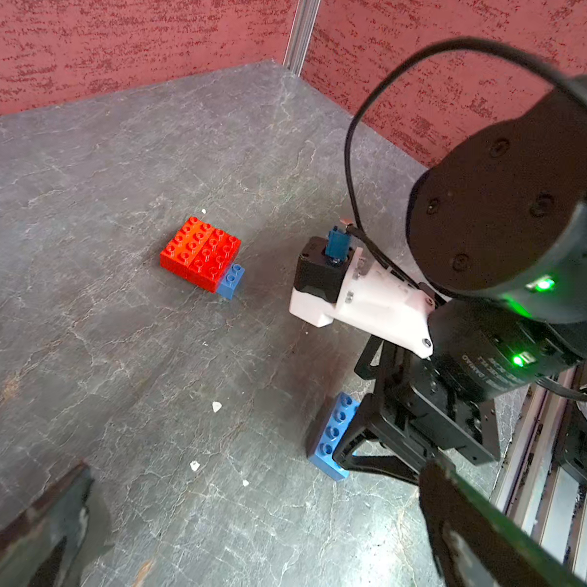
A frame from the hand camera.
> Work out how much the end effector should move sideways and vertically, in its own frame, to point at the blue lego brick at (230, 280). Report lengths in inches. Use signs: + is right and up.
[-1.2, -2.5]
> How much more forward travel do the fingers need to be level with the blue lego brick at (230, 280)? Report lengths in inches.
10.3
